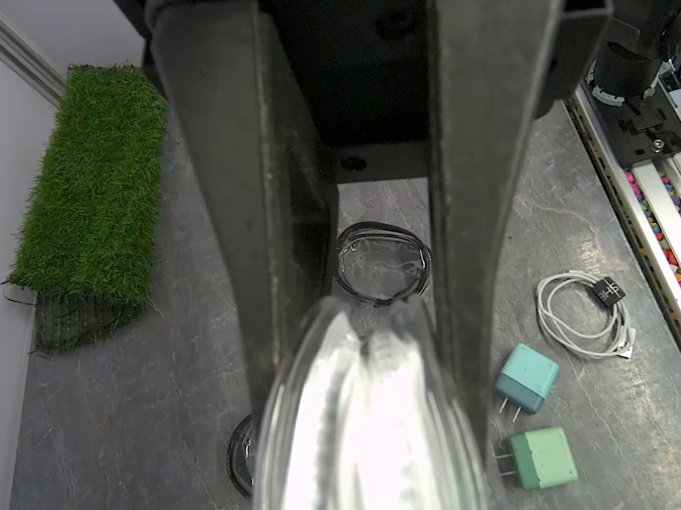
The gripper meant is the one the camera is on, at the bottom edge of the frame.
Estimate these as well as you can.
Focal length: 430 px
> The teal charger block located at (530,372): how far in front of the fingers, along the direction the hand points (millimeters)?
230 millimeters
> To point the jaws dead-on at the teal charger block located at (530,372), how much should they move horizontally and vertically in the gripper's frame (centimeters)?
right 14.5 centimeters, then down 16.0 centimeters
